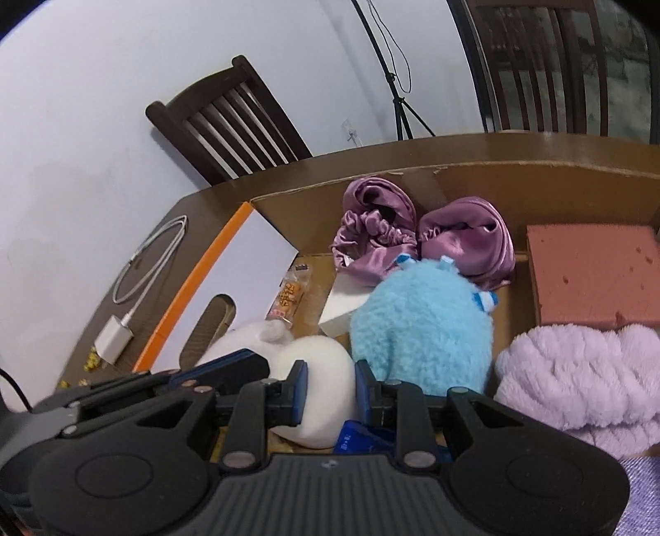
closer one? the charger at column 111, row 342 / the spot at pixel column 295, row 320 The spot at pixel column 295, row 320
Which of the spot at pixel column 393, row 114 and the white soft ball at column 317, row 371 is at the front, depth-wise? The white soft ball at column 317, row 371
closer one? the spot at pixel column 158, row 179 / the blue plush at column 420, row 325 The blue plush at column 420, row 325
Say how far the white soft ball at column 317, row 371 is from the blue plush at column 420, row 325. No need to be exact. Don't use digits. Fifty millimetres
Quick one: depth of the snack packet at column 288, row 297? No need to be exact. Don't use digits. Two hundred thirty-six millimetres
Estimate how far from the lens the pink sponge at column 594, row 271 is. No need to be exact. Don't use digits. One hundred nineteen millimetres
